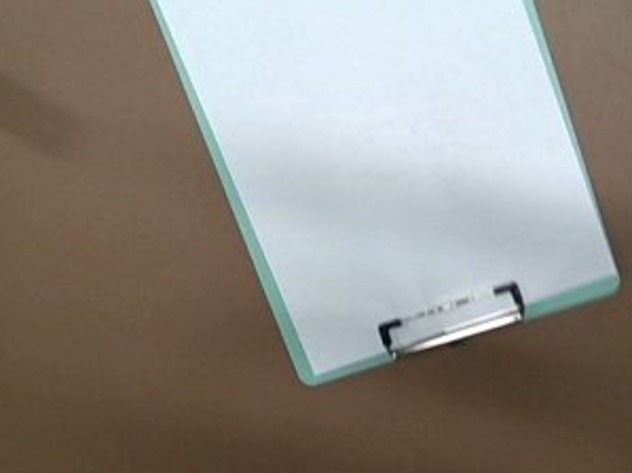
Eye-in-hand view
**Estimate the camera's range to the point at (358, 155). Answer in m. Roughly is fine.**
Depth: 0.52 m.

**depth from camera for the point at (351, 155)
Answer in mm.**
Maybe 522 mm.

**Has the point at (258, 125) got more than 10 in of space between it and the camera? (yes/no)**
Yes

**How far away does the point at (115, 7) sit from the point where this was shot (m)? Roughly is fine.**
Approximately 0.53 m.

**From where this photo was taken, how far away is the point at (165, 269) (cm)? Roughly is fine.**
The depth is 56 cm.

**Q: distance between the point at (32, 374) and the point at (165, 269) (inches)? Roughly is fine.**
5 in

